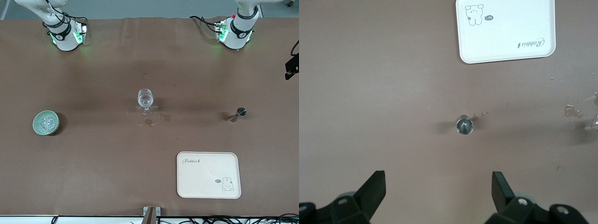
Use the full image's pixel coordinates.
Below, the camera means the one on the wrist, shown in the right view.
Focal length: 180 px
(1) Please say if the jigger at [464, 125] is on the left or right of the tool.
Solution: right
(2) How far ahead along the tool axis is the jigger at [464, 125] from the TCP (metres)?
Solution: 0.344
